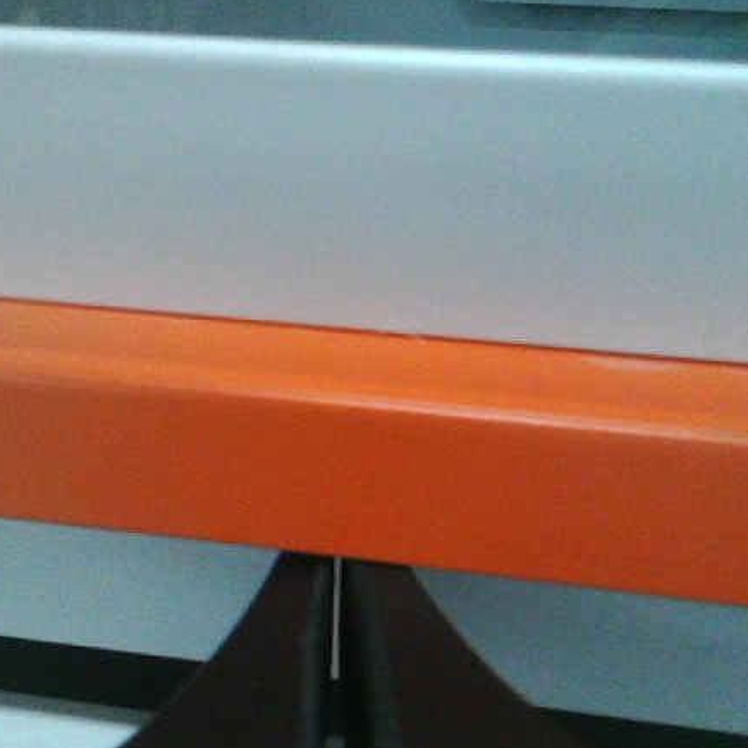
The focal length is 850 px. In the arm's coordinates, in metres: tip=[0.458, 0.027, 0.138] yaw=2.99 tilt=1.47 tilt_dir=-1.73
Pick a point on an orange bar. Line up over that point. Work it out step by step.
Orange bar: pixel (702, 480)
Going straight down, the gripper lands at: (336, 587)
Offset right in the picture: about 0.039 m
Offset up in the picture: about -0.013 m, ignoring height (the point only appears above the landing spot because of the viewpoint)
Picture right, in the arm's axes = (cos(yaw), sin(yaw)) = (cos(2.99), sin(2.99)) = (-0.989, 0.151)
Picture up, in the arm's axes = (-sin(yaw), cos(yaw)) = (-0.151, -0.989)
Move = offset right * picture right + offset up * picture up = 0.039 * (-0.989, 0.151) + (-0.013) * (-0.151, -0.989) = (-0.037, 0.019) m
Goal = tip + move = (0.458, 0.027) + (-0.037, 0.019) = (0.421, 0.046) m
Distance to move = sqrt((-0.037)^2 + 0.019^2) = 0.042 m
Lined up to begin with (within 0.02 m)? 0.042 >= 0.02, so no
